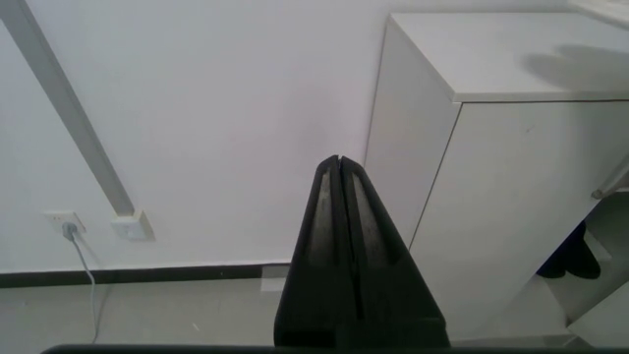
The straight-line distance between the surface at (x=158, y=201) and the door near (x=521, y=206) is 70.5 cm.
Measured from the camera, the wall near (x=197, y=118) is 60.4 cm away.
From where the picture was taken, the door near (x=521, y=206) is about 40.8 cm away.
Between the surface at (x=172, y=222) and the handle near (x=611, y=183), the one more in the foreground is the handle near (x=611, y=183).
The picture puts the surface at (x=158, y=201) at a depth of 73.9 cm.
